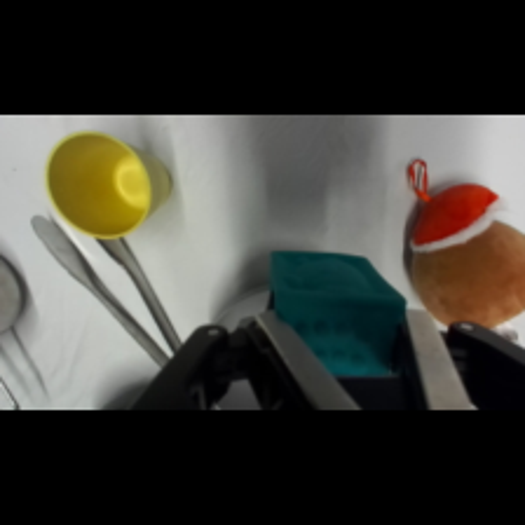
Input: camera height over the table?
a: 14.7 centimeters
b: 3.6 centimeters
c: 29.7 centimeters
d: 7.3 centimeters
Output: c
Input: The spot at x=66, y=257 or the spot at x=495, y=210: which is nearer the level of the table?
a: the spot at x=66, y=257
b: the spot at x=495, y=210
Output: a
